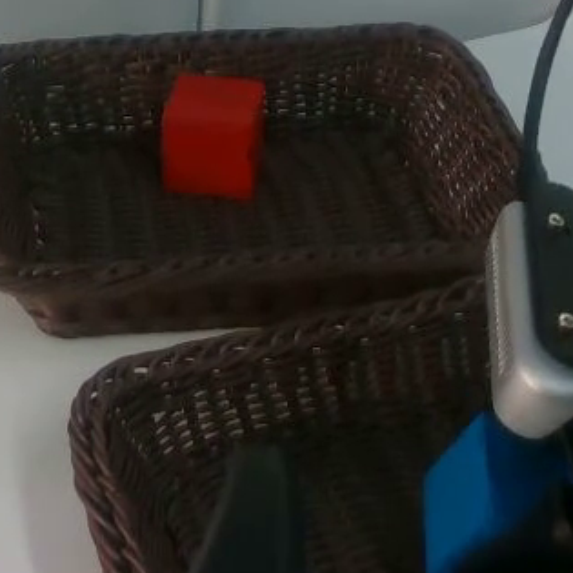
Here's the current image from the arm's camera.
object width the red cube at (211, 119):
5.3 centimeters
